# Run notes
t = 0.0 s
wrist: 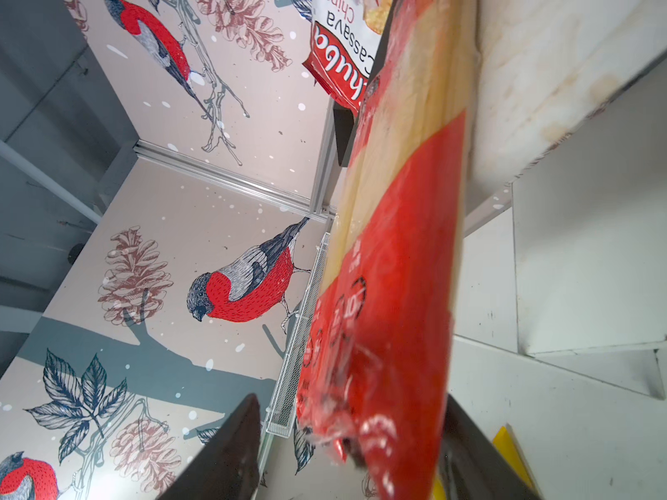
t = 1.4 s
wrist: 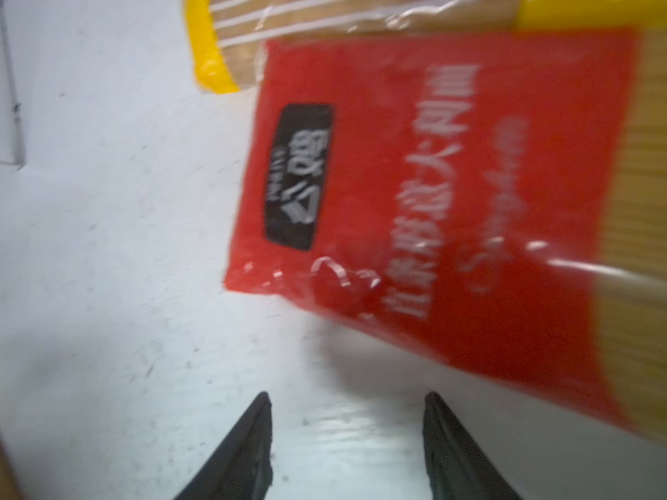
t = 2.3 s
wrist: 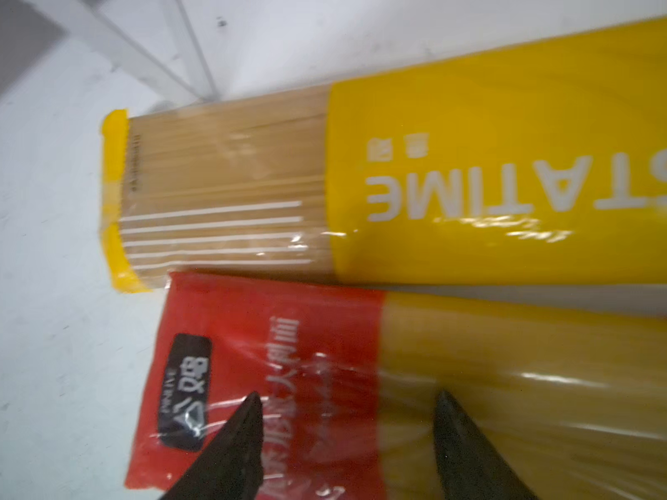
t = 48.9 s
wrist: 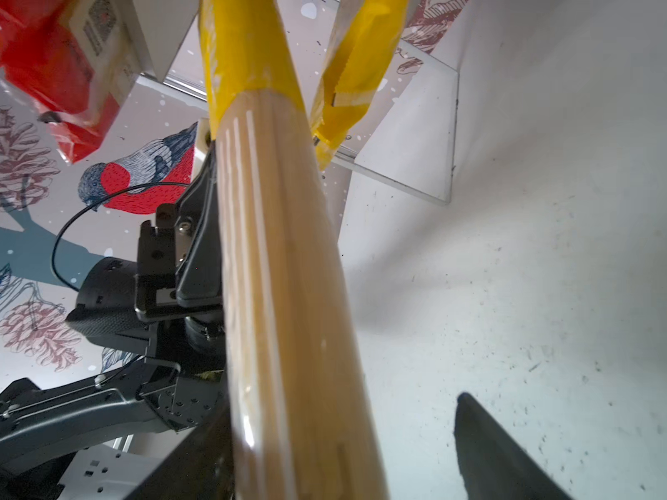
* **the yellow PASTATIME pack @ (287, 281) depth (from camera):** 0.073 m.
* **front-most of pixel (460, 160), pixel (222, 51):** Pixel (222, 51).
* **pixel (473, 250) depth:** 0.278 m.
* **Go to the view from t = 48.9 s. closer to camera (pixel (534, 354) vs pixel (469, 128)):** Pixel (534, 354).
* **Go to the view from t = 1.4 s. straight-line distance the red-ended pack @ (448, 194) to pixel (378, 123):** 0.026 m.
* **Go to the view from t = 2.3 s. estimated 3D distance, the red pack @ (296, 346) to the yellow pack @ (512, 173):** 0.088 m.
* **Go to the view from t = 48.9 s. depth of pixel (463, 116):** 0.357 m.
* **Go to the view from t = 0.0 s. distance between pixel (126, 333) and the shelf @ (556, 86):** 0.874 m.
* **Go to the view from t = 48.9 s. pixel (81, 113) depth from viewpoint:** 0.189 m.
